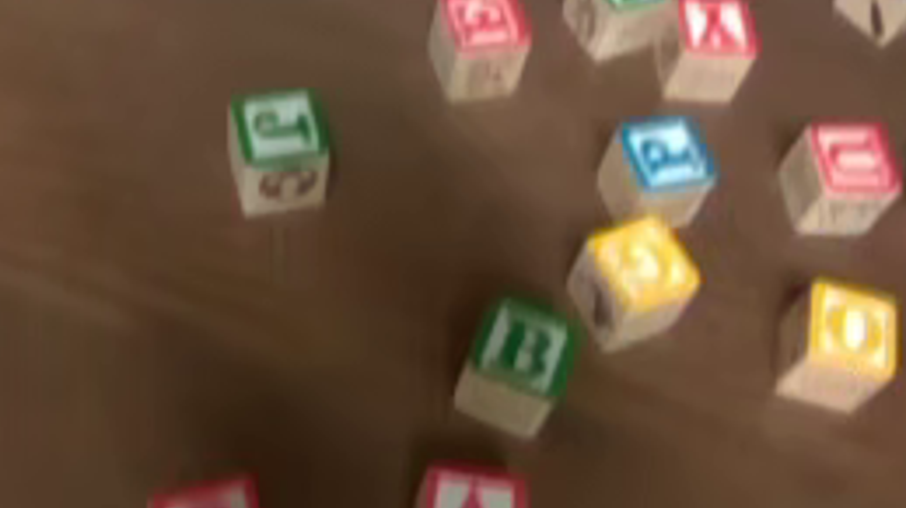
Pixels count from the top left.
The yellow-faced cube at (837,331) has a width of 4 centimeters.
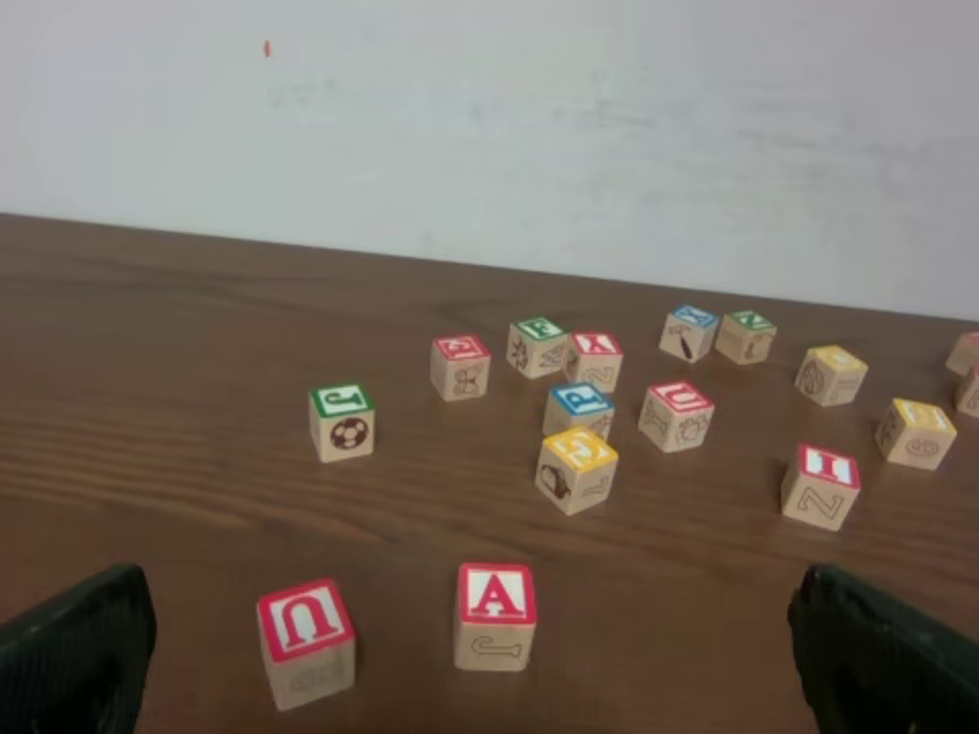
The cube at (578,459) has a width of 5 centimeters.
